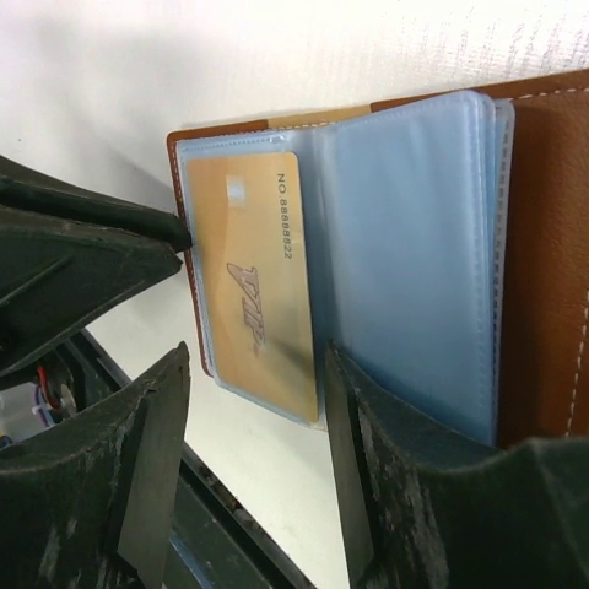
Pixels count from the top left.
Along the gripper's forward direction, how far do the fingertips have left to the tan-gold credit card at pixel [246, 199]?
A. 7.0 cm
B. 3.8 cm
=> B. 3.8 cm
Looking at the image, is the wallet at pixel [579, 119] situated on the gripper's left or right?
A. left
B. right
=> B. right
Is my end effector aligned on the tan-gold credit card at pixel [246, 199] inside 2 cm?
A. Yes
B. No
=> B. No
